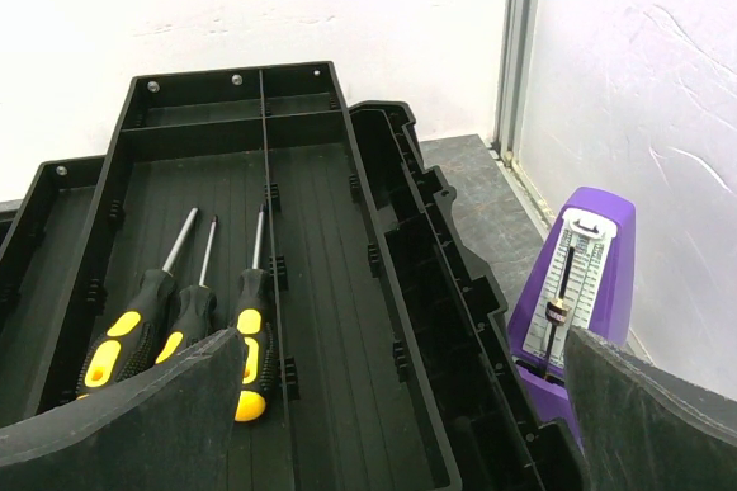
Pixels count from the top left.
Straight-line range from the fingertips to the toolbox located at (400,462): 0.094m.
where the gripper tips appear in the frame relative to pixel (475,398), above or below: Above.
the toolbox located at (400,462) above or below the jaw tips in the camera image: Below.
